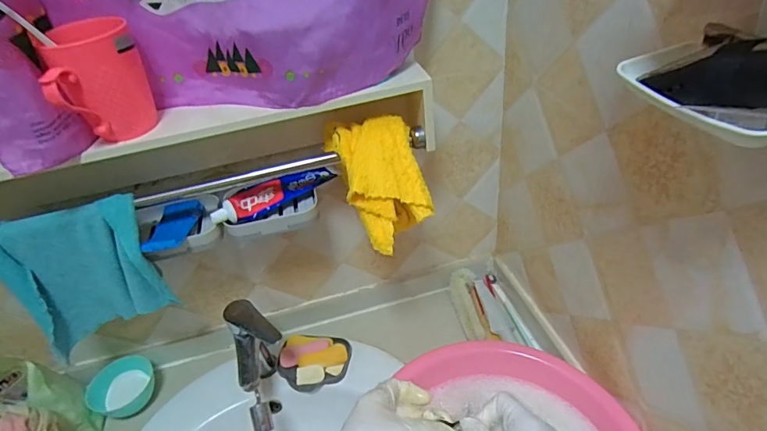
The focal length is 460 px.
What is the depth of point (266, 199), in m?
0.613
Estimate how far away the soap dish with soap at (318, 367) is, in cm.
77.4
